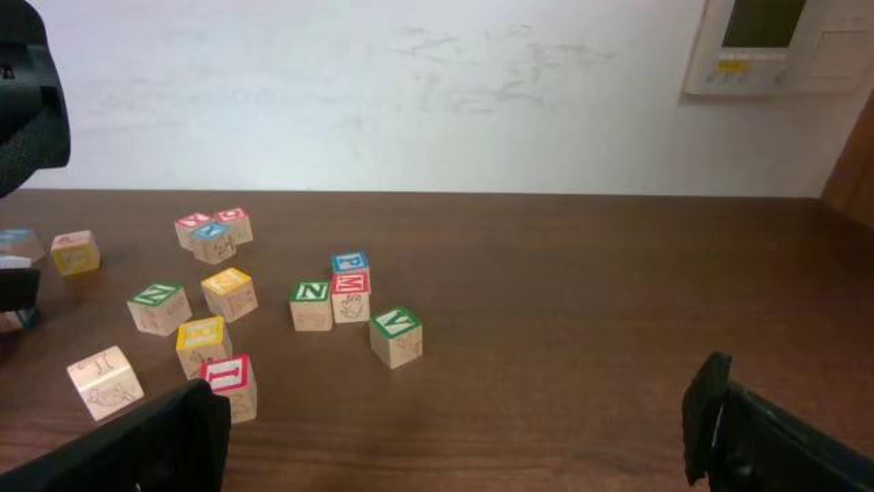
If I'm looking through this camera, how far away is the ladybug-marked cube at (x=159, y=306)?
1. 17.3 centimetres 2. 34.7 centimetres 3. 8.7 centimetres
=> 2. 34.7 centimetres
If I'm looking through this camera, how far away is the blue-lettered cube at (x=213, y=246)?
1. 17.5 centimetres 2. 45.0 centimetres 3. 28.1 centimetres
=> 2. 45.0 centimetres
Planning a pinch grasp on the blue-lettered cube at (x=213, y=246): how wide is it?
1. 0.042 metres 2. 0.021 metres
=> 1. 0.042 metres
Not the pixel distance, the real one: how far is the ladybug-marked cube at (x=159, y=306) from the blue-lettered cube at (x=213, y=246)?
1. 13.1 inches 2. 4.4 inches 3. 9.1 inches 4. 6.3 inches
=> 2. 4.4 inches
